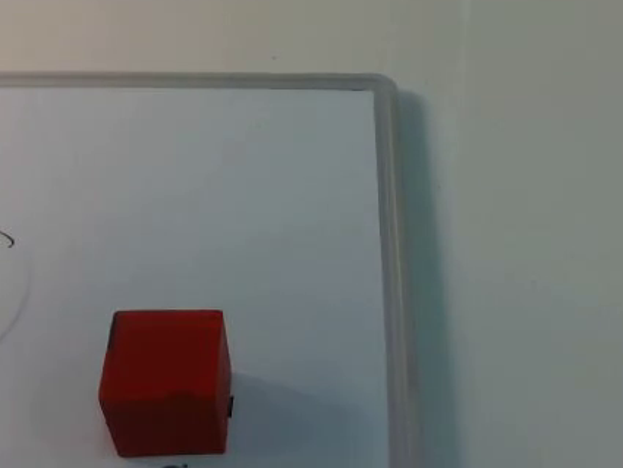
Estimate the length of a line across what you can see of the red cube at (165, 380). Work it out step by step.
True span ≈ 6.7 cm
Endpoints: (165, 310), (165, 455)
Span in the image = 455 - 310 = 145 px
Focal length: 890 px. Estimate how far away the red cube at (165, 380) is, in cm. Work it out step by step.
Depth = focal length · true span / span in the image = 890 · 6.7 / 145 = 41.1 cm
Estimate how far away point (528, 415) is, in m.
0.45
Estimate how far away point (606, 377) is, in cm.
46.3
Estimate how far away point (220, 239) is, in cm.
51.4
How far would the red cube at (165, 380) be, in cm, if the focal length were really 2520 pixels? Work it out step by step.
Depth = focal length · true span / span in the image = 2520 · 6.7 / 145 = 116.4 cm
